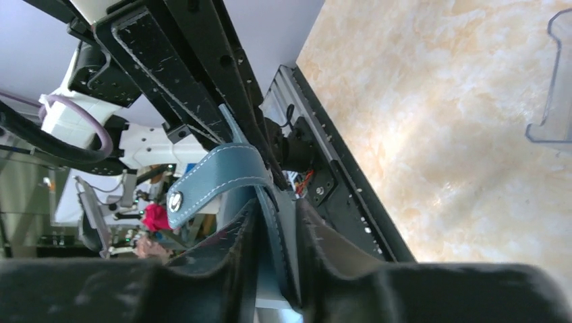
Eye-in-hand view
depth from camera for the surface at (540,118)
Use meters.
about 0.258 meters

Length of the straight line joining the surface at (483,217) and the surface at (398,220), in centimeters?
about 10.4 centimeters

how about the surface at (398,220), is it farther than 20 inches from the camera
no

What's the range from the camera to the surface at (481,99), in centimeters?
about 30.5 centimeters

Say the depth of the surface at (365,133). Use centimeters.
about 45.5 centimeters

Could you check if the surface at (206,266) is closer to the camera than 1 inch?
no

